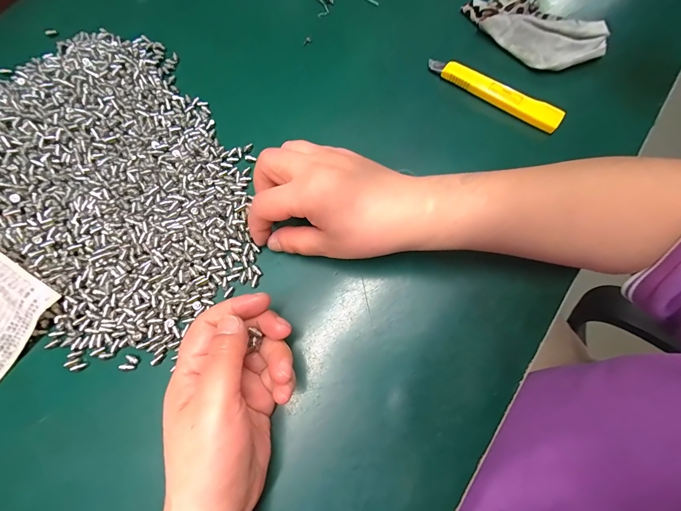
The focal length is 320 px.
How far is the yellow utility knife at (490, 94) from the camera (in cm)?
29.7
